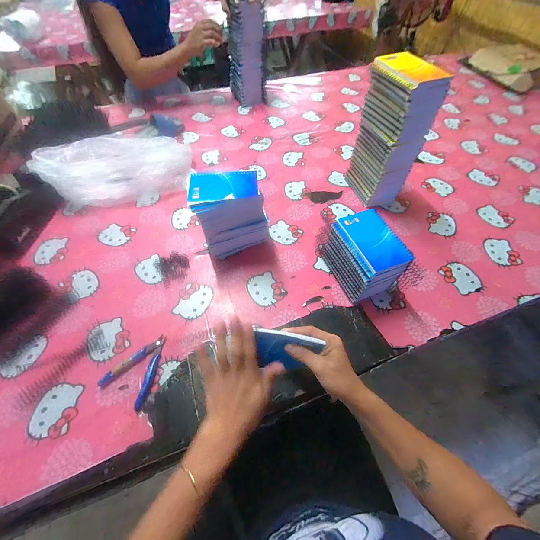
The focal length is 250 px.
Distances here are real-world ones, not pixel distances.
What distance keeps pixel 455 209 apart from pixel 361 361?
1.705 feet

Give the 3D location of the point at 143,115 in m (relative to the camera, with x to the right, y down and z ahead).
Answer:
(-0.519, -0.633, 1.017)

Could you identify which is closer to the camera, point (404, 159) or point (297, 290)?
point (297, 290)

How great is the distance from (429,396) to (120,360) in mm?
1424

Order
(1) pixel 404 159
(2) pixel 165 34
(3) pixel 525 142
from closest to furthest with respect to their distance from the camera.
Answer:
1. (1) pixel 404 159
2. (3) pixel 525 142
3. (2) pixel 165 34

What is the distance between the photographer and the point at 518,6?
48.14 inches

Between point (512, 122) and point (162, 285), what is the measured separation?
133.9 centimetres

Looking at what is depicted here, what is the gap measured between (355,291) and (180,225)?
0.462 meters

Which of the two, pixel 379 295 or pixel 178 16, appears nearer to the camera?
pixel 379 295

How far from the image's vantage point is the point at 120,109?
1.005 m

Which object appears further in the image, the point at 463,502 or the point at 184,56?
the point at 184,56

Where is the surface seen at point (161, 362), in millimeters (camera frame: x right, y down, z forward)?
(-200, 171, 456)

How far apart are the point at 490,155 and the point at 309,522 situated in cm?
111.0

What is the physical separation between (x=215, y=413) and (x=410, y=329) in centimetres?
39.5

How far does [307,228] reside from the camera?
25.25 inches

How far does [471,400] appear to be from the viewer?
1.205 meters

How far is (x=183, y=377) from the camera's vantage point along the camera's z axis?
445mm

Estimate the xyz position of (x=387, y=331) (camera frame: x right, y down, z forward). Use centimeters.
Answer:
(23.0, 12.0, 48.6)

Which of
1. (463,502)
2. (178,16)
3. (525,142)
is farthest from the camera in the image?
(178,16)

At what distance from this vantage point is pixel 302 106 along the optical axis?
3.387ft

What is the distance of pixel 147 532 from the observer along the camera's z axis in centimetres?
28.8

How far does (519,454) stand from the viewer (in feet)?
3.563

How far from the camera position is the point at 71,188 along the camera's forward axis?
64.8 centimetres
